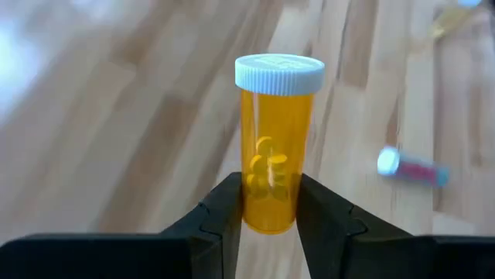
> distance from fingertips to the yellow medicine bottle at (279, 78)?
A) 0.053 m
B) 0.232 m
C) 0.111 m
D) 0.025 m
A
